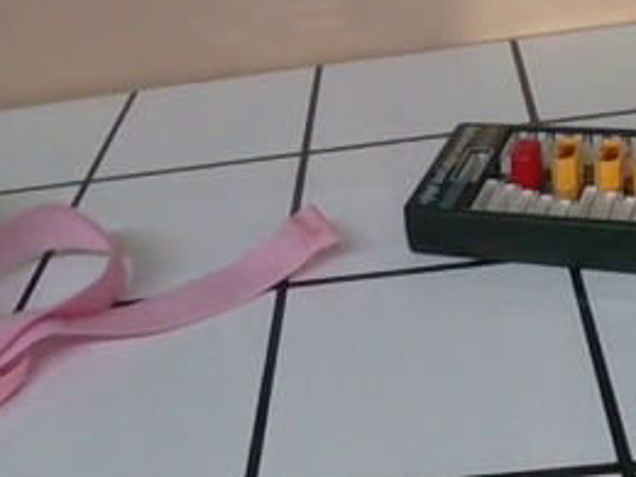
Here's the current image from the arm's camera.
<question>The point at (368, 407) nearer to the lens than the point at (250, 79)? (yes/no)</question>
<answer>yes</answer>
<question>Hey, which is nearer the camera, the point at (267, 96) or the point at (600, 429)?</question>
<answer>the point at (600, 429)</answer>
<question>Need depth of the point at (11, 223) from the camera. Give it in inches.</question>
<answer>approx. 14.2 inches</answer>
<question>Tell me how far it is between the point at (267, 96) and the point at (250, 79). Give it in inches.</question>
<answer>approx. 1.1 inches</answer>
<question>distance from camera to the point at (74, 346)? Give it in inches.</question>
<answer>approx. 13.1 inches</answer>
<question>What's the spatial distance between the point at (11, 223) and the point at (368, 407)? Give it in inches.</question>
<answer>approx. 6.3 inches</answer>
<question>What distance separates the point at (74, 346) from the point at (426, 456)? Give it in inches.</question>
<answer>approx. 5.4 inches</answer>
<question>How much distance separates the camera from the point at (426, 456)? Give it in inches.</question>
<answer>approx. 10.2 inches</answer>
